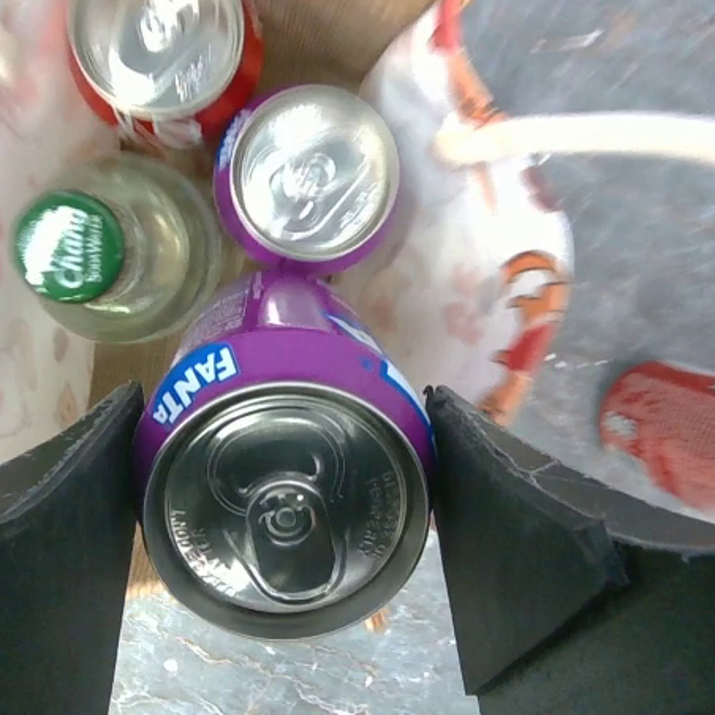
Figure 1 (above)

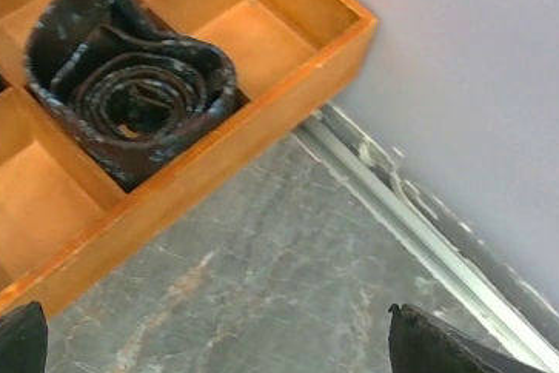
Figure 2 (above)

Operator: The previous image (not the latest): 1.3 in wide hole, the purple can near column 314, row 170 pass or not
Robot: no
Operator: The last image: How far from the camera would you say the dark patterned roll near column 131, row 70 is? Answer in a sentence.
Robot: Its depth is about 12.2 in.
